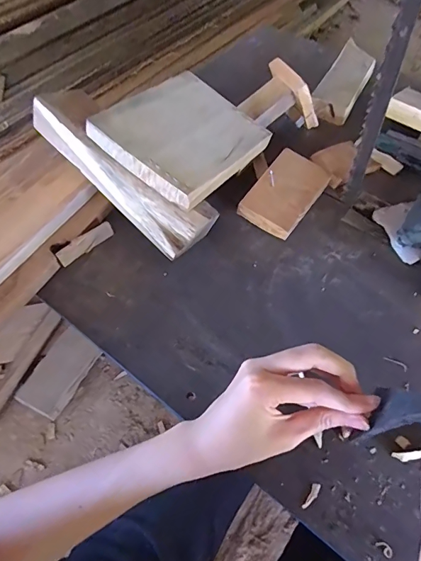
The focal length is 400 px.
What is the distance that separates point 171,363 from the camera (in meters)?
0.384

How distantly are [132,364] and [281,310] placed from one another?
157 mm

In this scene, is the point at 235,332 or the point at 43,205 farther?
the point at 43,205

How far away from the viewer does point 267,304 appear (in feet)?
1.363

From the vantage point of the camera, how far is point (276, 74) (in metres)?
0.533

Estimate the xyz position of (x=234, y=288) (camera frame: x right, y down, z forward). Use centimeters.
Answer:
(2.5, 0.9, 42.6)

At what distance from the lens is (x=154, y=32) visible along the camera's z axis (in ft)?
4.858

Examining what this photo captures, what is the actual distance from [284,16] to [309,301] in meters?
1.884

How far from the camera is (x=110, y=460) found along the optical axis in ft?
1.115

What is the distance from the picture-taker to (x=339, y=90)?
584 mm

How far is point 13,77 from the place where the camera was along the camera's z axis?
48.29 inches

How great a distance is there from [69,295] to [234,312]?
174mm

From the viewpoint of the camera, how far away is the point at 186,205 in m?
0.413

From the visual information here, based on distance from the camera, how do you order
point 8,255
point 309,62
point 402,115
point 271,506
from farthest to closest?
point 271,506 → point 309,62 → point 402,115 → point 8,255

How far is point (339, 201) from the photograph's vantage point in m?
0.496

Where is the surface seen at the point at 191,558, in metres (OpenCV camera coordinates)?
(-0.022, 0.322, 0.466)

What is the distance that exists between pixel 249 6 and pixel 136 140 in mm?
1605

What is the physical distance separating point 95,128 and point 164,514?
0.444m

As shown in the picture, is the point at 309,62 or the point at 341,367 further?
the point at 309,62

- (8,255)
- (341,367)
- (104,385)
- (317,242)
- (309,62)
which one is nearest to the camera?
(341,367)

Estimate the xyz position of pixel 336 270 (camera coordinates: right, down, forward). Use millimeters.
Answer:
(137, -10, 438)

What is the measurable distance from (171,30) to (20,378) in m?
1.325

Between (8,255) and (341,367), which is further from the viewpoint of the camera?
(8,255)
